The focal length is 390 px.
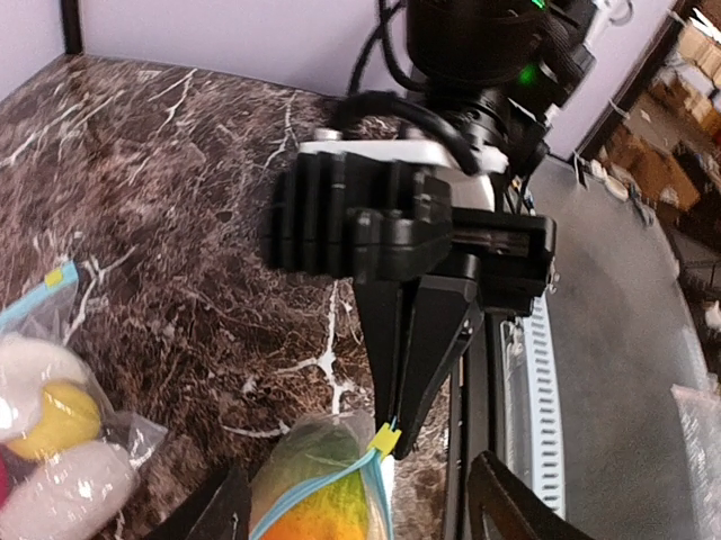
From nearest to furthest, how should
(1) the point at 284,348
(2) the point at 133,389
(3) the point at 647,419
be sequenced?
1. (2) the point at 133,389
2. (1) the point at 284,348
3. (3) the point at 647,419

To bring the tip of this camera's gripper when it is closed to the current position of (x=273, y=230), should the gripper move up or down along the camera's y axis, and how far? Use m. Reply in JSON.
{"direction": "up", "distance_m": 0.062}

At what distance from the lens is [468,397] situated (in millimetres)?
322

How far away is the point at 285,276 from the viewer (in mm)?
349

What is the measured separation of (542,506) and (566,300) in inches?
16.78

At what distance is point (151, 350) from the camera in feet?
0.906

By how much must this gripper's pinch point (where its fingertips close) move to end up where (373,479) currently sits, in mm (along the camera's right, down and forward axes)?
(6, 24, 38)

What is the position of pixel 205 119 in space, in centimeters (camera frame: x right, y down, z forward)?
(-18.9, -19.8, 45.4)

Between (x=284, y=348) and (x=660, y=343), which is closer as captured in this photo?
(x=284, y=348)

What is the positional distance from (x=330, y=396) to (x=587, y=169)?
0.652 metres

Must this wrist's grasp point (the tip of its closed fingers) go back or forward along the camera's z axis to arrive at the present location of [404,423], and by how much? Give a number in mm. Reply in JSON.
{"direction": "forward", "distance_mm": 49}

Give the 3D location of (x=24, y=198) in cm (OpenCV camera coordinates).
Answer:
(-36.3, -8.1, 31.7)

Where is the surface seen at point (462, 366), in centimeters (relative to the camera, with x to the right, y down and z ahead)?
(10.3, 8.7, 34.0)

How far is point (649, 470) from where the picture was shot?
30.8cm

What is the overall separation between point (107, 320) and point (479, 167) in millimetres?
308

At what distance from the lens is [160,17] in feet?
1.711

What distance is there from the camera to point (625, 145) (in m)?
2.361

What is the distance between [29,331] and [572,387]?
1.592 feet

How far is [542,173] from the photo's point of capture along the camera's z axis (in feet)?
1.916

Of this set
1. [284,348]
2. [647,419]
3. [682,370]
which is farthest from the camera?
[682,370]

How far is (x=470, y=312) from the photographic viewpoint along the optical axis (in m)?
0.139

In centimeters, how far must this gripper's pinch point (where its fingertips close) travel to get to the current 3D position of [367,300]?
6.8

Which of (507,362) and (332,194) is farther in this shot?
(507,362)

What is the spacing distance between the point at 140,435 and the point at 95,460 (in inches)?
1.32

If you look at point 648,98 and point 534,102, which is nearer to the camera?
point 534,102

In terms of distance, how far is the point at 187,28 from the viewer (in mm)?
541

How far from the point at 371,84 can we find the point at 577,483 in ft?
2.030
